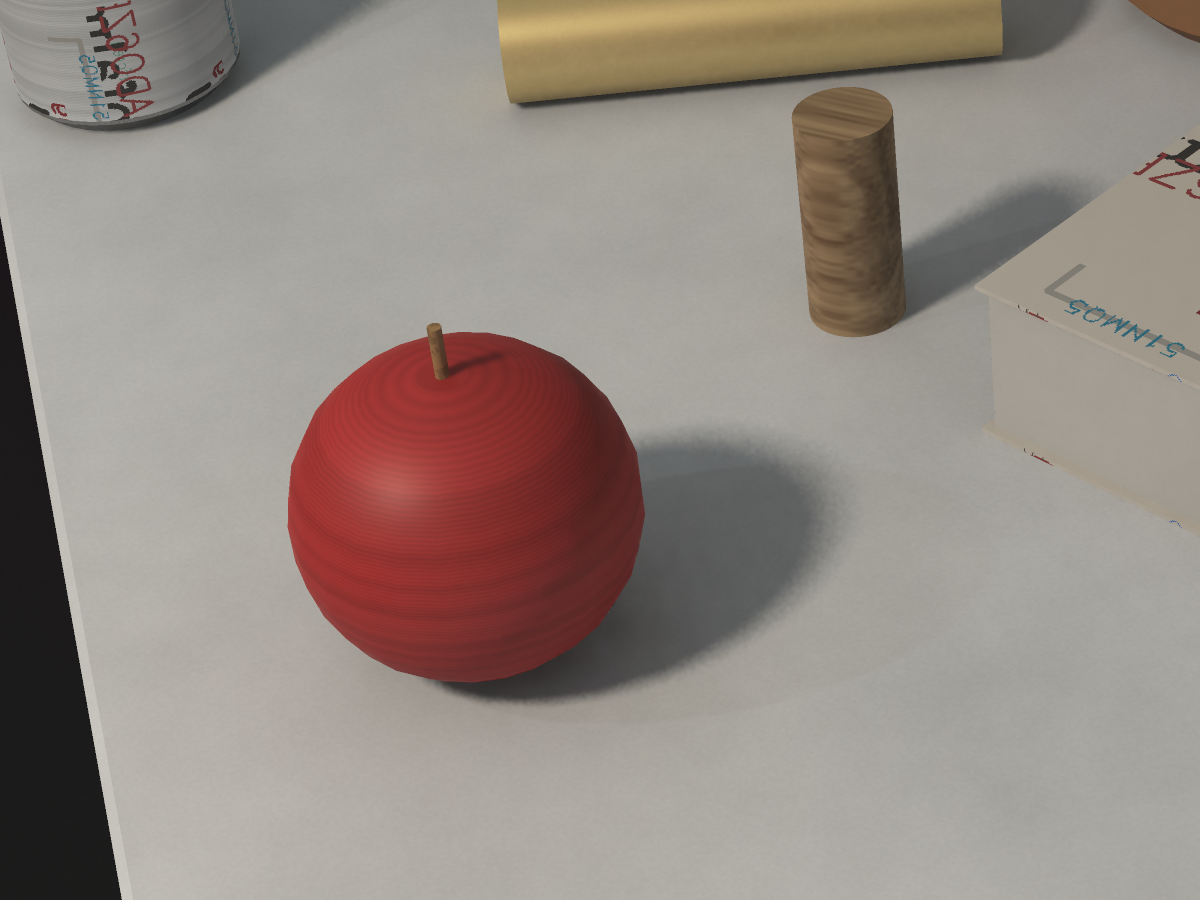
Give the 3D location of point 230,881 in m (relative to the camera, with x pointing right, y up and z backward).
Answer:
(-0.062, -0.072, -0.529)

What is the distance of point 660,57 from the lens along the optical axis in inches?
27.45

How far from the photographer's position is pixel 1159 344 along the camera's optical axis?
22.05 inches

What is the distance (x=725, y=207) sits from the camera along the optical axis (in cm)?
67.2

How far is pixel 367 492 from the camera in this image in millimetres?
528

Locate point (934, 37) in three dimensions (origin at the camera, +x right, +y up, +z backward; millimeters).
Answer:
(73, 91, -695)

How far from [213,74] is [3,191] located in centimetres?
5.5

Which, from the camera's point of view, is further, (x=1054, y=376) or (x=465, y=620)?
(x=1054, y=376)

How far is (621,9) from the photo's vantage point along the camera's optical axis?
0.696m

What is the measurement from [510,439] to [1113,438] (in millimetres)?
119

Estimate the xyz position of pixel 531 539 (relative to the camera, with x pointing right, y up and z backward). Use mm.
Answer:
(-11, -15, -526)

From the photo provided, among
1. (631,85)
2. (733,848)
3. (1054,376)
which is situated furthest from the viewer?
(631,85)

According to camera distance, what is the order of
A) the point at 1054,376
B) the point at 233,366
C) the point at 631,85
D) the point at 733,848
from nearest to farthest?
the point at 733,848
the point at 1054,376
the point at 233,366
the point at 631,85

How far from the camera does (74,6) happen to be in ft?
2.303

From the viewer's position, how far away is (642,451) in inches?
23.97

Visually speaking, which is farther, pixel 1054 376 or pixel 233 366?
pixel 233 366

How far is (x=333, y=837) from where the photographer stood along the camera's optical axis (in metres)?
0.534

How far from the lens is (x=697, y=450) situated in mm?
607

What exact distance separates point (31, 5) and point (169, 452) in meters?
0.134

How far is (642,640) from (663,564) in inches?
0.83

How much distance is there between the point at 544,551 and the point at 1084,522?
0.109 meters

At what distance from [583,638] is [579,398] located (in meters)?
0.043

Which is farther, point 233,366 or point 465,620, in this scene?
point 233,366
